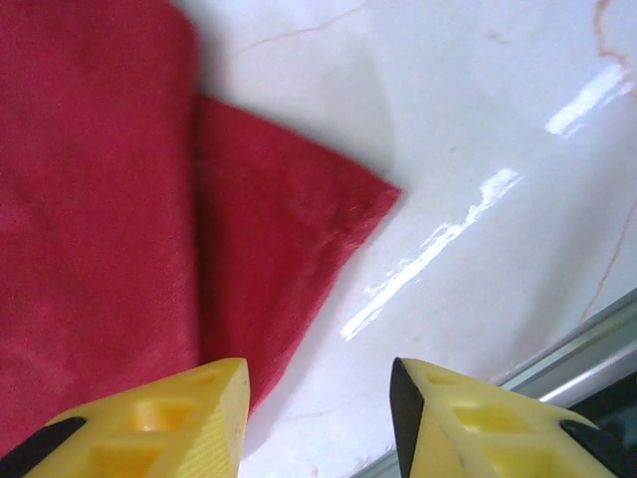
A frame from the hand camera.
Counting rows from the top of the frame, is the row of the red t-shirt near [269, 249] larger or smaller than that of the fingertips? smaller
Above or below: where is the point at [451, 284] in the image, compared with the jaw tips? above
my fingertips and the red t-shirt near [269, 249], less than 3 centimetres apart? no
